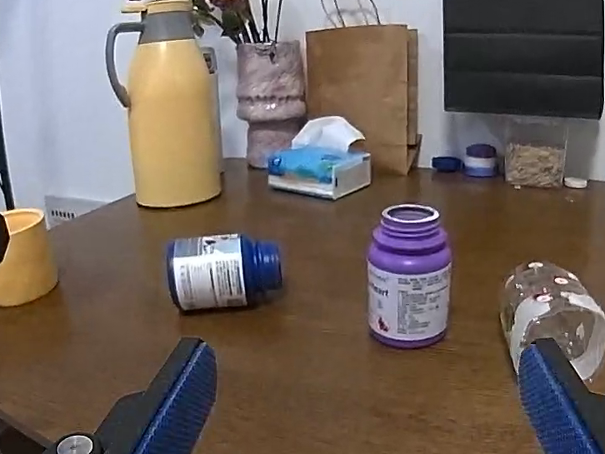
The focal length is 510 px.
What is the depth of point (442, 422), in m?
0.296
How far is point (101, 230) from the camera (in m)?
0.640
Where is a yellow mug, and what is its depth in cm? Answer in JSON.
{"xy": [26, 274], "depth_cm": 42.7}
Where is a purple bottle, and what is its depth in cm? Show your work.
Location: (410, 244)
Edge pixels: (368, 276), (450, 276)
Apparent span = 450 - 368 = 82 px
True span ≈ 6.0 cm
Depth = focal length * true span / apparent span = 510 * 6.0 / 82 = 37.3 cm
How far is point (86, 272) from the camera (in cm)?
50.8
